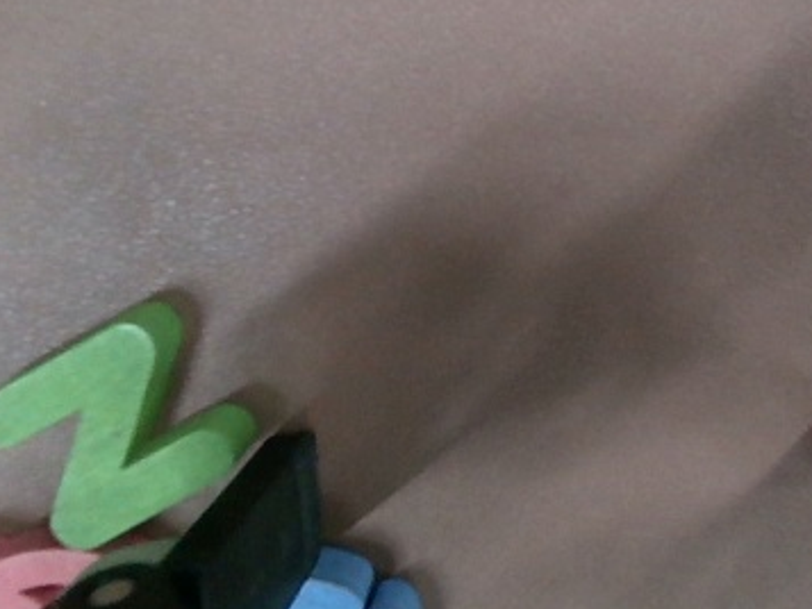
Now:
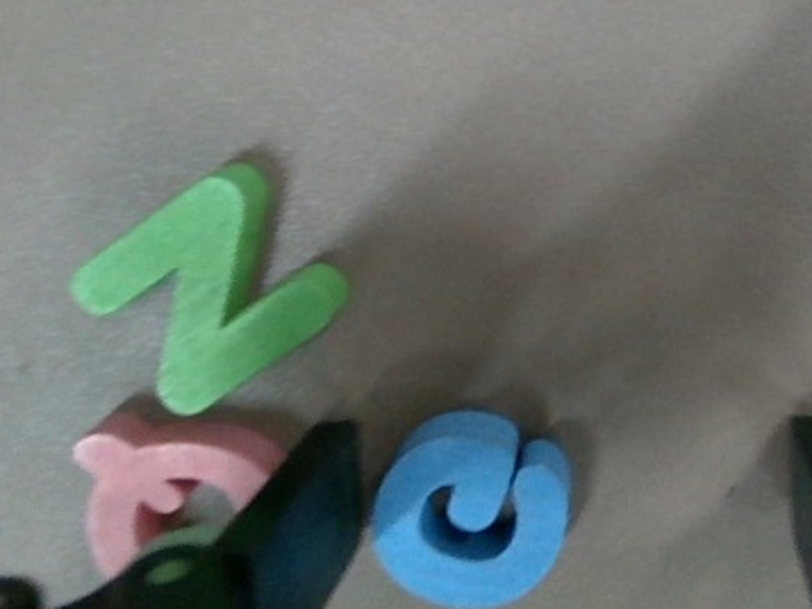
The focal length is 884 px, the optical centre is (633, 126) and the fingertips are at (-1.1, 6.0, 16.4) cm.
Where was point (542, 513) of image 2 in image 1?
out of view
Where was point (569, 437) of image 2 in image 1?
[422, 580]
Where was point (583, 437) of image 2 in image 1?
[435, 581]
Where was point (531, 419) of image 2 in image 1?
[386, 562]
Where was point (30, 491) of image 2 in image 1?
out of view
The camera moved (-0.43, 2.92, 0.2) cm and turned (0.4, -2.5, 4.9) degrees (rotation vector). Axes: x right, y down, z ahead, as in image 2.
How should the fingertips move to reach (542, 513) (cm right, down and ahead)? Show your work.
In image 1: out of view, so can't triangulate
Depth: about 13.8 cm
Right of the camera = (x - centre x) * depth / focal length = (542 - 633) * 13.8 / 884 = -1.4 cm
Down from the camera = (y - centre y) * depth / focal length = (513 - 126) * 13.8 / 884 = 6.0 cm
Offset = (right, down, depth) - fingertips = (-1.4, 6.0, 13.8) - (-1.1, 6.0, 16.4) = (-0.3, 0.0, -2.6) cm
Would the fingertips close on that exact spot? maybe
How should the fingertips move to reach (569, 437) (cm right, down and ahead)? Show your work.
In image 1: (422, 580)
Lens distortion: small
With the camera's turn undone = (422, 580) rotated by (-0.4, 2.5, -4.9) degrees = (501, 599)
Shift in y = 599 - 437 = 162 px
Pixels from centre = 599 - 126 = 473 px
Depth = (focal length * move down - pixels from centre * move ahead) / shift = (884 * 2.92 - 473 * 0.2) / 162 = (2581.28 - 94.6) / 162 = 2486.68 / 162 = 15.3 cm
Right of the camera = (x - centre x) * depth / focal length = (569 - 633) * 15.3 / 884 = -1.1 cm
Down from the camera = (y - centre y) * depth / focal length = (437 - 126) * 15.3 / 884 = 5.4 cm
Offset = (right, down, depth) - fingertips = (-1.1, 5.4, 15.3) - (-1.1, 6.0, 16.4) = (0.0, -0.6, -1.1) cm
Would the fingertips close on that exact spot? yes
